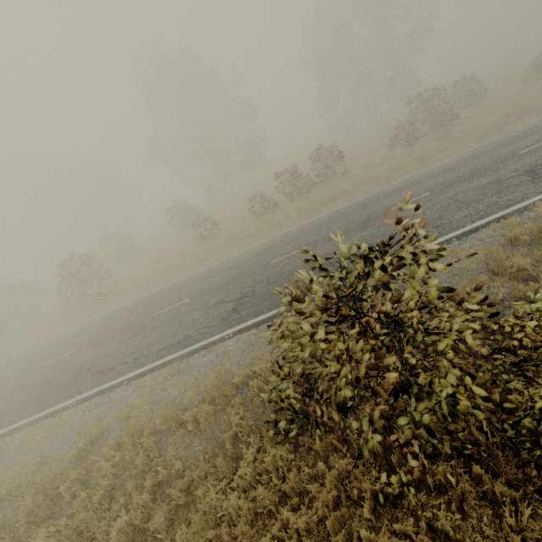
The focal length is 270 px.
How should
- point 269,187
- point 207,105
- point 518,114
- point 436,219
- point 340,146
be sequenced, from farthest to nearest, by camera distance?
1. point 340,146
2. point 207,105
3. point 269,187
4. point 518,114
5. point 436,219

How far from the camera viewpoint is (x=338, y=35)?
30.6 metres

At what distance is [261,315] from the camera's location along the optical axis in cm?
909

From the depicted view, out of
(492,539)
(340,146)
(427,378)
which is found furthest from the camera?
(340,146)

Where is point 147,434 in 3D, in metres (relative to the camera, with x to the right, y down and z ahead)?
(-2.98, 3.97, 6.56)

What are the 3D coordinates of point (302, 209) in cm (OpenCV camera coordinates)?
(205, -397, 1753)

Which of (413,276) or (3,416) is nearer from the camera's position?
(413,276)

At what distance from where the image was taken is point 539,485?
350cm

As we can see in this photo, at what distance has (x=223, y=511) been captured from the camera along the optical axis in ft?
15.9

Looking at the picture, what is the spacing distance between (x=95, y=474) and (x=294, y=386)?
17.4 feet

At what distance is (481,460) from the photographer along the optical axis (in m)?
3.75

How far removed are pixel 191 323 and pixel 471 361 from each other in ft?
28.3

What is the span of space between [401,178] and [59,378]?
19552 millimetres

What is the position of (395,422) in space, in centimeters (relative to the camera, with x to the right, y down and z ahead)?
(209, 255, 457)

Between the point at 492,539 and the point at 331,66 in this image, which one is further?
the point at 331,66

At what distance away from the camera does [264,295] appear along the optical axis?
1000cm

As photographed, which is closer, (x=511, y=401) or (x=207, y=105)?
(x=511, y=401)

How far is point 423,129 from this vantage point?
24406mm

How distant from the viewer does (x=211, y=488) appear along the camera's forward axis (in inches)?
193
